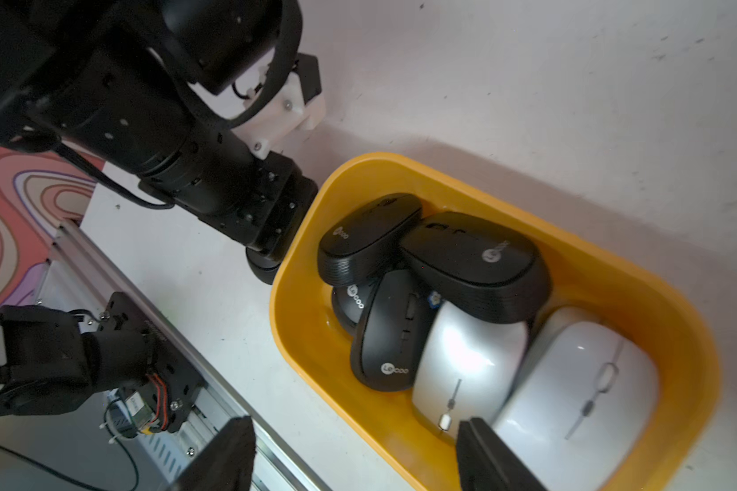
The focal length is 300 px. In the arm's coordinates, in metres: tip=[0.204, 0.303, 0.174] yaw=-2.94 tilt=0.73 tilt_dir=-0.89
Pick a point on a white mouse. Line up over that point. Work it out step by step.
White mouse: pixel (572, 420)
Spot straight below the gripper: (432, 374)
Error right in the picture ≈ 0.079 m
Error up in the picture ≈ -0.016 m
Picture right, in the arm's axes = (cos(yaw), sin(yaw)) = (cos(-2.94), sin(-2.94)) = (-0.980, -0.200)
Picture up, in the arm's axes = (-sin(yaw), cos(yaw)) = (0.200, -0.980)
Move = error right * picture right + error up * picture up = 0.079 * (-0.980, -0.200) + (-0.016) * (0.200, -0.980) = (-0.081, 0.000) m
Goal = tip + move = (0.204, 0.303) + (-0.081, 0.000) = (0.123, 0.303) m
Distance to move = sqrt((-0.081)^2 + 0.000^2) = 0.081 m
Lined up before moving (within 0.02 m)? 0.081 >= 0.02, so no
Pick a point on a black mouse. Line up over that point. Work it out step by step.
Black mouse: pixel (395, 324)
Spot straight below the gripper: (432, 374)
Error right in the picture ≈ -0.025 m
Error up in the picture ≈ 0.032 m
Picture right, in the arm's axes = (cos(yaw), sin(yaw)) = (cos(-2.94), sin(-2.94)) = (-0.980, -0.200)
Picture up, in the arm's axes = (-sin(yaw), cos(yaw)) = (0.200, -0.980)
Move = error right * picture right + error up * picture up = -0.025 * (-0.980, -0.200) + 0.032 * (0.200, -0.980) = (0.031, -0.026) m
Goal = tip + move = (0.204, 0.303) + (0.031, -0.026) = (0.235, 0.277) m
Distance to move = sqrt(0.031^2 + (-0.026)^2) = 0.040 m
Lined up before moving (within 0.02 m)? 0.040 >= 0.02, so no
